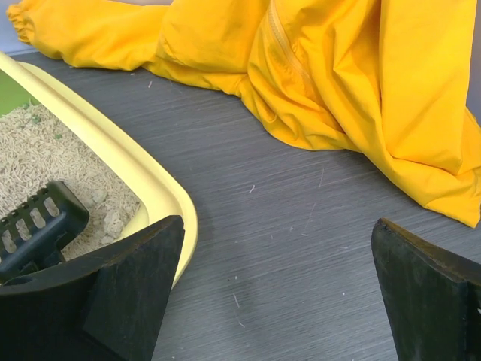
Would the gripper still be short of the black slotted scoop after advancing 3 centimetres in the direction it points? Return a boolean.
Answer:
True
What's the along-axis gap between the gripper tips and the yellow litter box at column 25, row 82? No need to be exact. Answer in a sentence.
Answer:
It's 18 centimetres.
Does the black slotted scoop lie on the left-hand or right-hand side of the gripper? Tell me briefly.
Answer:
Easy: left.
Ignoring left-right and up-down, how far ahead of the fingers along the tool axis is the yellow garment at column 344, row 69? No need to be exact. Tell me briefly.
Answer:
Around 26 centimetres to go.
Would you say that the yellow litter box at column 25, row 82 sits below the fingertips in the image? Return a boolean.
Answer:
False.
